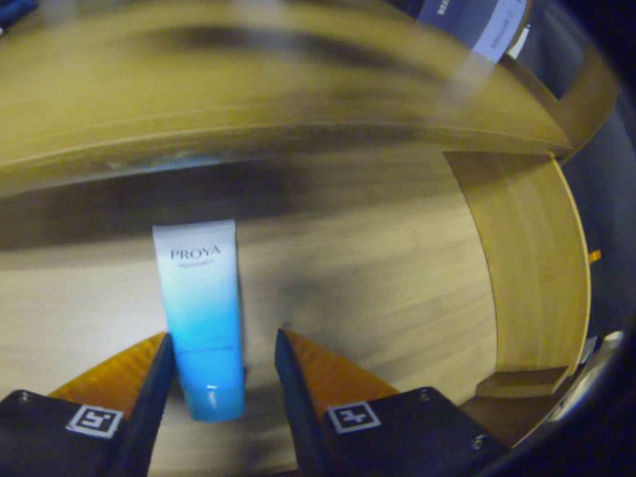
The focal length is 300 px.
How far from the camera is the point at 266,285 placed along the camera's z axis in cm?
17.1

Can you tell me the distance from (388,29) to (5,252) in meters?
0.291

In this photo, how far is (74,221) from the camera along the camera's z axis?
0.462 ft

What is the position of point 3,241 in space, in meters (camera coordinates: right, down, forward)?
(-0.209, 0.006, 0.115)

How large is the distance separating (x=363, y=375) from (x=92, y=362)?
0.148 metres

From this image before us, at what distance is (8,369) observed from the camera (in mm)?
92

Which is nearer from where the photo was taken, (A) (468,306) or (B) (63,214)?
(B) (63,214)

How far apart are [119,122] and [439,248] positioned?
0.738 ft

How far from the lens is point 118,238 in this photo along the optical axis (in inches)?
5.86

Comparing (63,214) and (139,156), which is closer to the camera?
(139,156)

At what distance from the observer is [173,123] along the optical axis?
0.057 meters

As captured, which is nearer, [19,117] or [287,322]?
[19,117]

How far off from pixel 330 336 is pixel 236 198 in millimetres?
116

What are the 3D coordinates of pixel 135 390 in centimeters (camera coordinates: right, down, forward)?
(-5.9, 6.4, 7.7)

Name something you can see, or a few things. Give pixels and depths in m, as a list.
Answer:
- white-to-blue plastic tube (201,315): 0.138 m
- open wooden drawer (3,315): 0.103 m

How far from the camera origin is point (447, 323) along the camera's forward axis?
0.206 metres

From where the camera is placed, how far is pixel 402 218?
0.219 m

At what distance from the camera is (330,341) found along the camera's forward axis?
0.569ft
